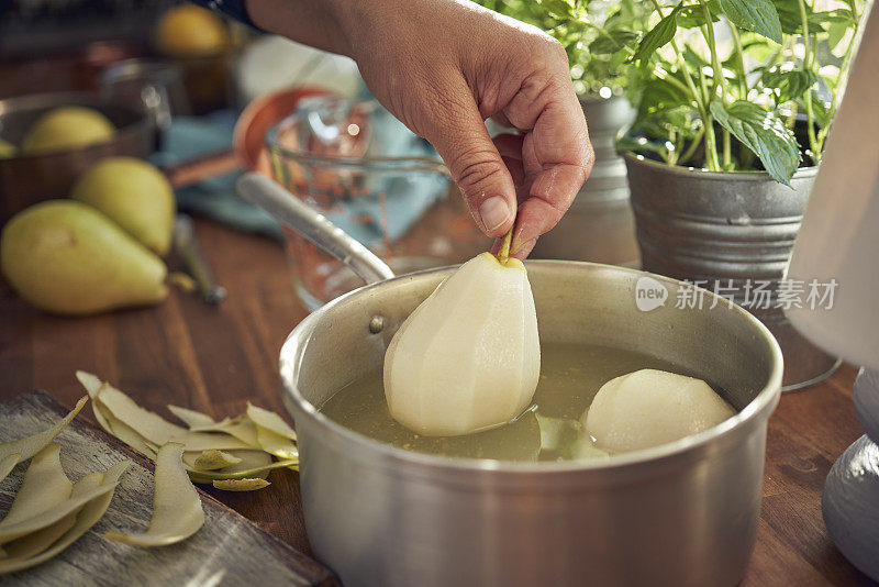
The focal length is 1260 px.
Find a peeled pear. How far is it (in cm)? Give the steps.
Pixel: (466, 352)
Edge pixels: (418, 431), (521, 262)
Size in pixels = sqrt((521 - 418)^2 + (431 - 262)^2) = 198 px
Real size ≈ 8.7 cm
Depth = focal length * real size / size in pixels = 1260 * 8.7 / 198 = 55.4 cm
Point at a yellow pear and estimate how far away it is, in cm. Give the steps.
Pixel: (131, 199)
Edge pixels: (89, 168), (171, 230)
Size in pixels = sqrt((171 - 89)^2 + (230 - 168)^2) = 103 px
Real size ≈ 6.6 cm
Depth = focal length * real size / size in pixels = 1260 * 6.6 / 103 = 80.7 cm
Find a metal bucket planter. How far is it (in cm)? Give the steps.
Pixel: (727, 243)
Edge pixels: (629, 153), (837, 366)
Size in pixels = sqrt((837 - 629)^2 + (366 - 153)^2) = 298 px
Real size ≈ 14.9 cm
Depth = focal length * real size / size in pixels = 1260 * 14.9 / 298 = 63.0 cm
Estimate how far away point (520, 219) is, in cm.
59.6
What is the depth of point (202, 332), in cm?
75.5
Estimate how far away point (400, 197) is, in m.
0.83
